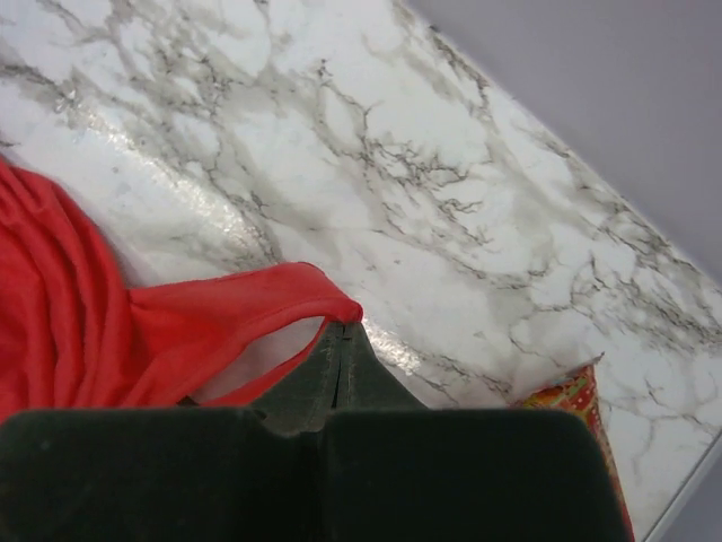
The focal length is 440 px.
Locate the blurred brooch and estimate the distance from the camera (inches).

I can't tell, because I don't see any blurred brooch.

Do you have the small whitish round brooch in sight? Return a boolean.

False

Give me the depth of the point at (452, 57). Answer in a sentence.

From where the picture was taken, the point at (452, 57) is about 14.3 in away.

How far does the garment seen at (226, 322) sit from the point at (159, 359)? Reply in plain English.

Straight-line distance, the point at (159, 359) to the garment seen at (226, 322): 2.3 in.

